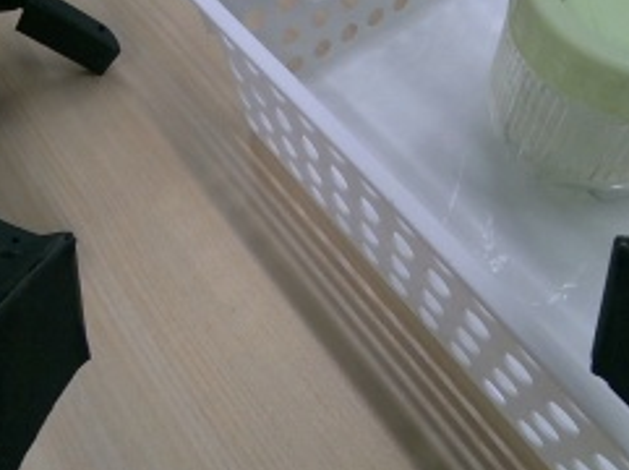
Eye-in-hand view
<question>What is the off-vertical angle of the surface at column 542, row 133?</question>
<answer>~4°</answer>
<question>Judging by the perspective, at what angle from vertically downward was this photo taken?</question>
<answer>~26°</answer>
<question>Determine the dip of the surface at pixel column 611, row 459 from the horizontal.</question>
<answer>~85°</answer>
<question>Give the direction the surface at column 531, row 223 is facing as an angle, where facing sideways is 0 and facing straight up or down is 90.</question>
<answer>~89°</answer>
